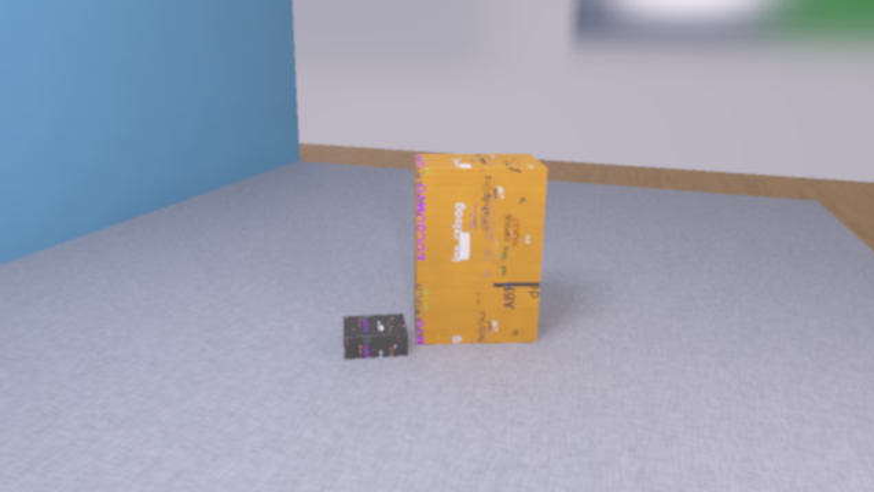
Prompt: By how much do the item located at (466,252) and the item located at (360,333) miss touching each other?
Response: Roughly 11mm.

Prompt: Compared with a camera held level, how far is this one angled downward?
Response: Roughly 19°.

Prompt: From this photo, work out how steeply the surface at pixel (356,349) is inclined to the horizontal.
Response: Roughly 90°.

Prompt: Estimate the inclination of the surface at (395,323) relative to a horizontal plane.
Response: Roughly 0°.

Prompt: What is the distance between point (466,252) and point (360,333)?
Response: Roughly 132mm.

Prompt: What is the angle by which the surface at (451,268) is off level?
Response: Roughly 90°.

